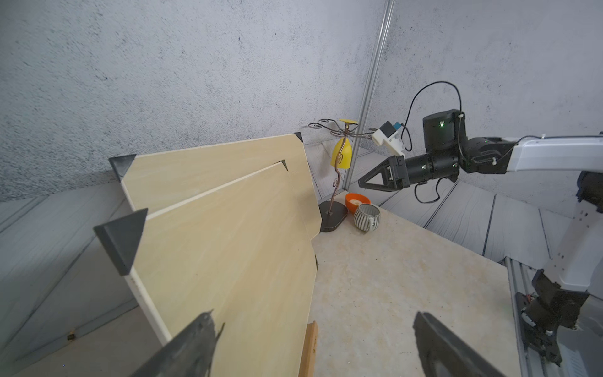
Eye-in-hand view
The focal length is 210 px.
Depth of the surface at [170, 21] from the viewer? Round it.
14 inches
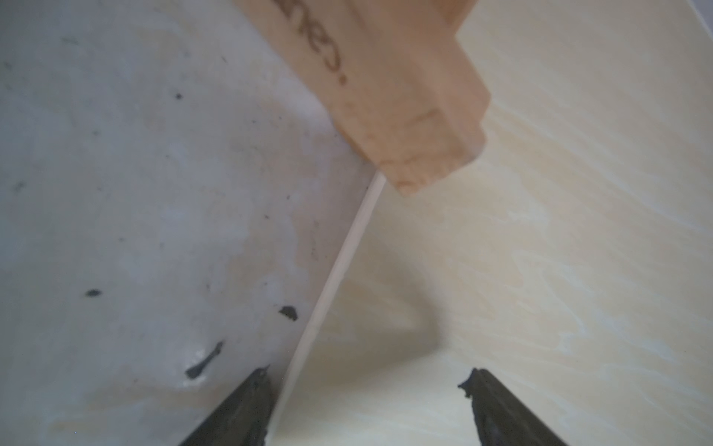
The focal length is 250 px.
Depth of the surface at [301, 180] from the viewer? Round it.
3 inches
